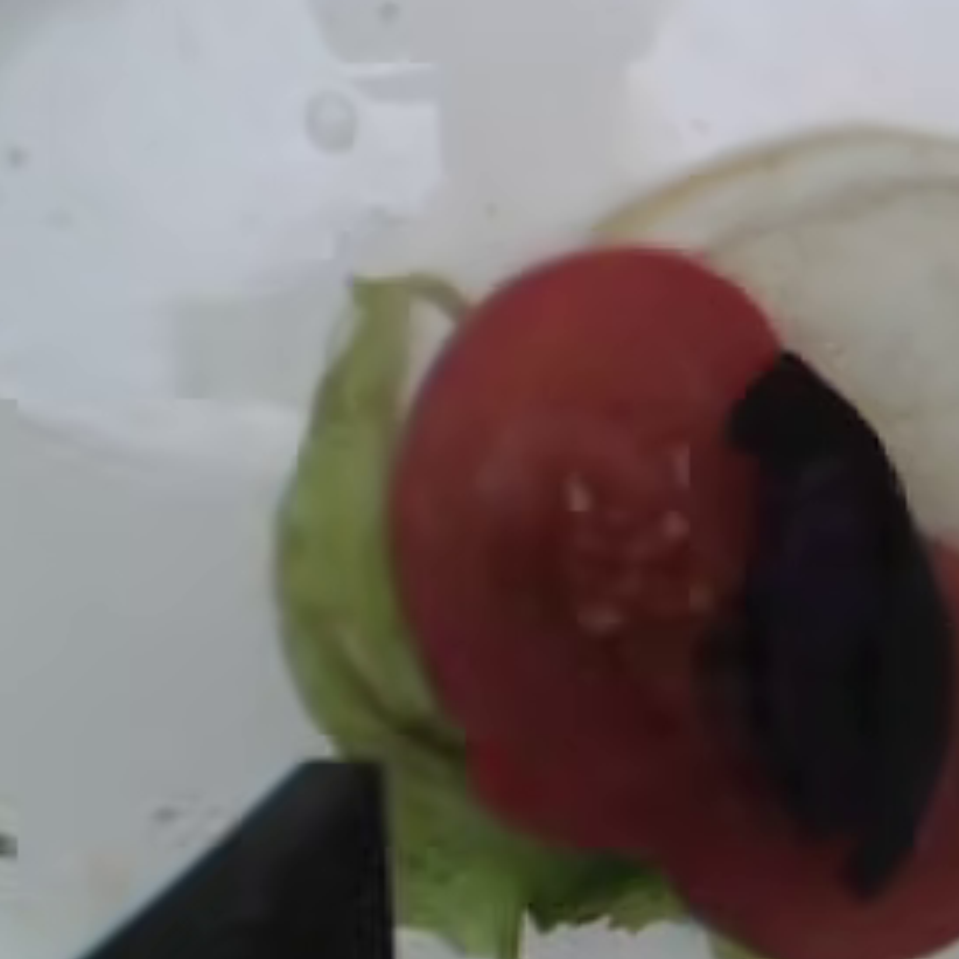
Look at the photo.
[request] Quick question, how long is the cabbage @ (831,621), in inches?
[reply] 1.8in.
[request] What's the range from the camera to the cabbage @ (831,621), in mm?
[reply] 170mm.
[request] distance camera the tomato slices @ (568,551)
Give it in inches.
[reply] 7.0in.
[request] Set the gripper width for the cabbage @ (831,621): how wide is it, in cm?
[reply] 2.3cm.
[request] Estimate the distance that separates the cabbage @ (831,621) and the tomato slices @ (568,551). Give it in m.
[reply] 0.028m.
